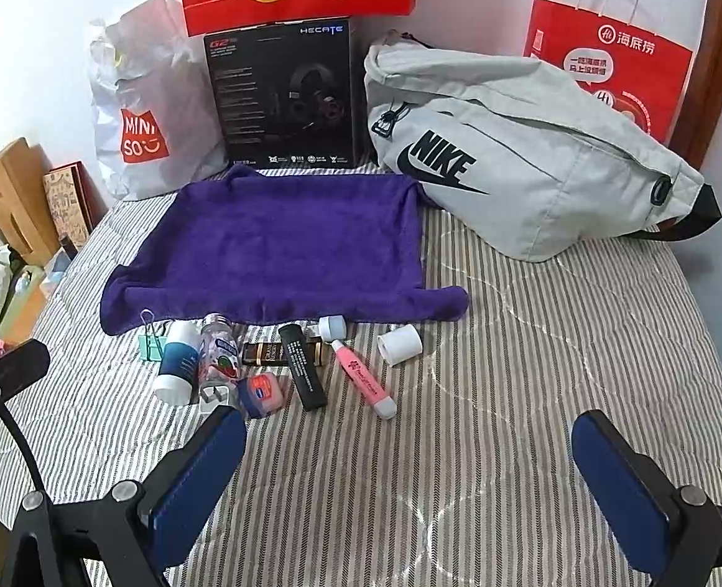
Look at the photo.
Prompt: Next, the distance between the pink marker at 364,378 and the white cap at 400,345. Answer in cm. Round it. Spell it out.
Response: Four centimetres.

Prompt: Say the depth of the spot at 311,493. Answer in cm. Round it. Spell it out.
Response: Twenty-six centimetres.

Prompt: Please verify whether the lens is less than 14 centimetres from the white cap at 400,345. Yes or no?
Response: No.

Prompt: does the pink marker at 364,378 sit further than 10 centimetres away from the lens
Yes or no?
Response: Yes.

